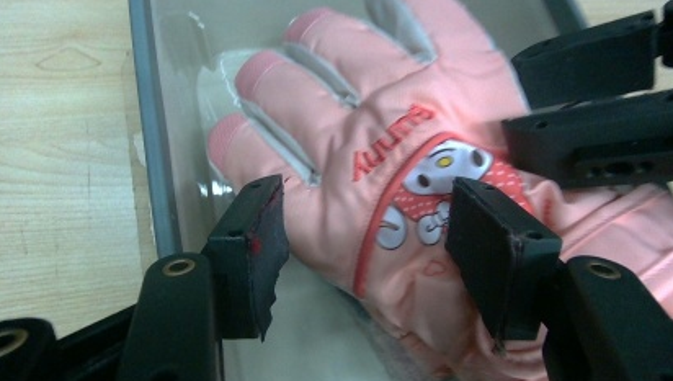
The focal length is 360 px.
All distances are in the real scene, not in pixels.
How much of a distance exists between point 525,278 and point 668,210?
0.064m

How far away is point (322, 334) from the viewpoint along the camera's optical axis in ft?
0.592

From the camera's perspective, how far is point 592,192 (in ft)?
0.336

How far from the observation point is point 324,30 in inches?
4.78

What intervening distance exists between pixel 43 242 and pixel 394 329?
17.6 cm

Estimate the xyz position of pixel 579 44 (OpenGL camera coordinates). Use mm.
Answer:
(79, 48, -116)

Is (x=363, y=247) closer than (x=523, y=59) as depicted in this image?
Yes

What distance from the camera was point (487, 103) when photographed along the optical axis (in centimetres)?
10.7

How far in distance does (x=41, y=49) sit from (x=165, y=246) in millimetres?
188

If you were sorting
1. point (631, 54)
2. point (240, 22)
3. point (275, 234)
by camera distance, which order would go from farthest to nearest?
point (240, 22)
point (631, 54)
point (275, 234)

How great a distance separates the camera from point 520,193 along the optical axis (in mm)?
92

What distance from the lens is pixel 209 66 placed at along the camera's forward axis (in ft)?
0.684

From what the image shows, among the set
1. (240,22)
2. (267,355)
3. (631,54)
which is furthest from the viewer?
(240,22)

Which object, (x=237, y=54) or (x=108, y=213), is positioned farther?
(x=237, y=54)

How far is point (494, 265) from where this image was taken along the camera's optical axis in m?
0.071

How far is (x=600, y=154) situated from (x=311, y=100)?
3.17 inches

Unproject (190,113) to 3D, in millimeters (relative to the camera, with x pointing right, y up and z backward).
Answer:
(-79, 41, -190)

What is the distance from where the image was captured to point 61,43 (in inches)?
8.00

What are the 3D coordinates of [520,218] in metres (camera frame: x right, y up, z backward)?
(0.036, -0.006, -0.070)

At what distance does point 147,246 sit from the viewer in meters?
0.181

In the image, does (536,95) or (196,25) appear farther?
(196,25)

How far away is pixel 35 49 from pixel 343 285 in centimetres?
22.5

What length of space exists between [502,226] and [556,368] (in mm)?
26
